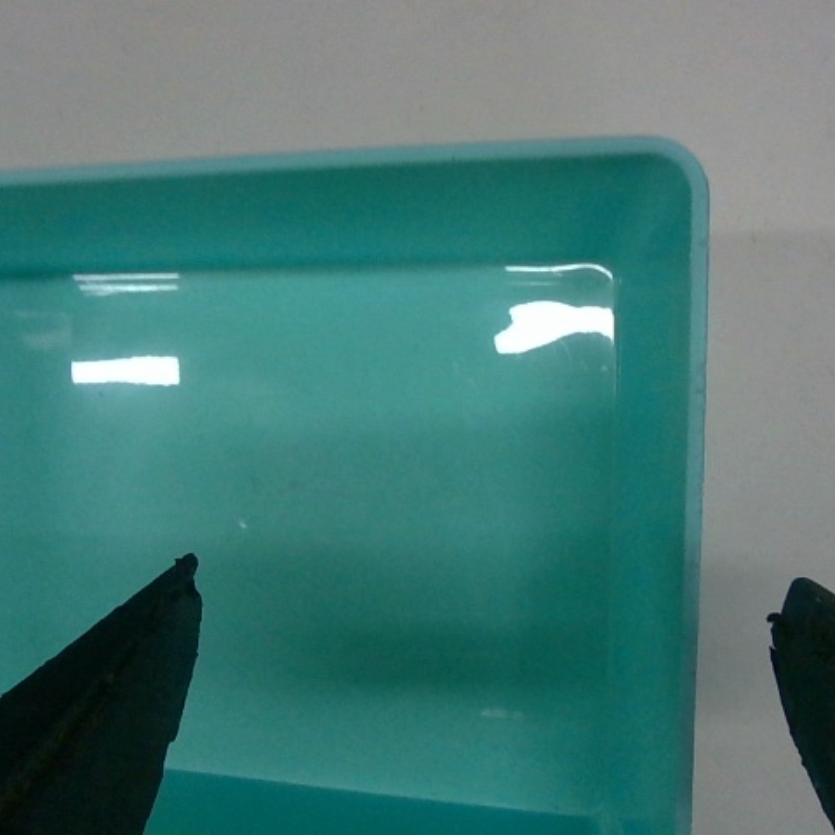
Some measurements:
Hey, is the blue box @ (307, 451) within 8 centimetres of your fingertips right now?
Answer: no
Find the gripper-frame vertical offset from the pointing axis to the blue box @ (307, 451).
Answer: down: 7.8 centimetres
